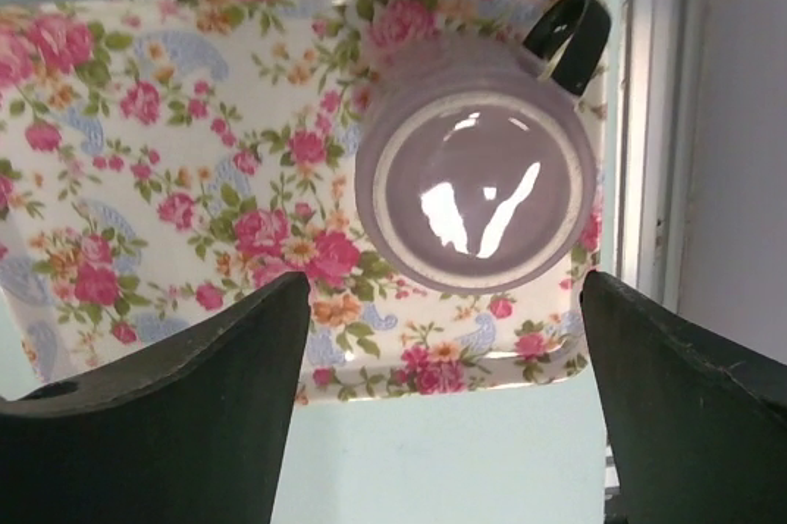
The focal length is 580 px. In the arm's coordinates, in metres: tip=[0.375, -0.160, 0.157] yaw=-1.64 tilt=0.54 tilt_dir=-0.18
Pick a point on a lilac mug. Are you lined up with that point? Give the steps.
Lilac mug: pixel (477, 165)
Spot straight below the gripper: (437, 217)
Error right in the picture ≈ 0.013 m
Error up in the picture ≈ 0.019 m
Picture right, in the arm's axes = (cos(yaw), sin(yaw)) = (cos(-1.64), sin(-1.64)) = (-0.069, -0.998)
Picture up, in the arm's axes = (-sin(yaw), cos(yaw)) = (0.998, -0.069)
Move = error right × picture right + error up × picture up = 0.013 × (-0.069, -0.998) + 0.019 × (0.998, -0.069) = (0.018, -0.014) m
Target = tip + move = (0.375, -0.160) + (0.018, -0.014) = (0.393, -0.174) m
Distance to move = √(0.018² + (-0.014)²) = 0.023 m
Lined up (within 0.02 m)? 0.023 ≥ 0.02, so no
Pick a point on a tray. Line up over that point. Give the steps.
Tray: pixel (168, 138)
Spot straight below the gripper: (437, 217)
Error right in the picture ≈ -0.121 m
Error up in the picture ≈ 0.012 m
Picture right, in the arm's axes = (cos(yaw), sin(yaw)) = (cos(-1.64), sin(-1.64)) = (-0.069, -0.998)
Picture up, in the arm's axes = (-sin(yaw), cos(yaw)) = (0.998, -0.069)
Move = error right × picture right + error up × picture up = -0.121 × (-0.069, -0.998) + 0.012 × (0.998, -0.069) = (0.020, 0.120) m
Target = tip + move = (0.375, -0.160) + (0.020, 0.120) = (0.395, -0.040) m
Distance to move = √(0.020² + 0.120²) = 0.122 m
Lined up to begin with (within 0.02 m)? 0.122 ≥ 0.02, so no
